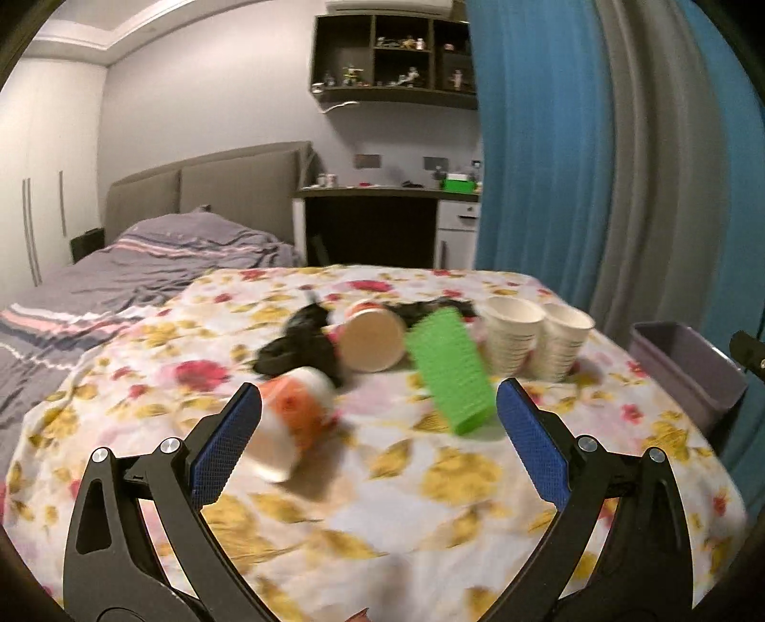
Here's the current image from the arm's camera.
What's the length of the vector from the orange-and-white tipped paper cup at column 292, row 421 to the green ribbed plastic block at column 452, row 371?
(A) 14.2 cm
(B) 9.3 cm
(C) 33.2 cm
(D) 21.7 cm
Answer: (A)
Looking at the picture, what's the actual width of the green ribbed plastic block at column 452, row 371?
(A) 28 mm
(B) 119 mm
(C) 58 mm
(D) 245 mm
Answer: (C)
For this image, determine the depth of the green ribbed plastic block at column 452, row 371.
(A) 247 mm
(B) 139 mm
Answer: (A)
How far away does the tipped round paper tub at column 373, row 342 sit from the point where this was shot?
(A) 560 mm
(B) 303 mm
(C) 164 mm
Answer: (B)
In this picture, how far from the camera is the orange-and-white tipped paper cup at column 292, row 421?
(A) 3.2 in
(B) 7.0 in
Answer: (B)
